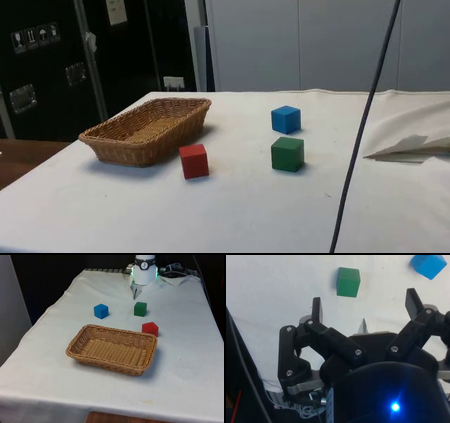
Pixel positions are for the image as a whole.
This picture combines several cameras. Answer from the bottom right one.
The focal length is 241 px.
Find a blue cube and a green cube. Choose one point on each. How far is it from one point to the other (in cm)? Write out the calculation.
Blue cube: pixel (429, 260), depth ≈ 52.2 cm
Green cube: pixel (349, 281), depth ≈ 55.7 cm
Offset across the image ≈ 17.3 cm
Depth offset = 55.7 - 52.2 = 3.5 cm
Distance = √(offset across the image² + depth offset²) = √(17.3² + 3.5²) = 17.7 cm
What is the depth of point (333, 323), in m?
0.716
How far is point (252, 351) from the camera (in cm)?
80.2
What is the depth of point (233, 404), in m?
1.143
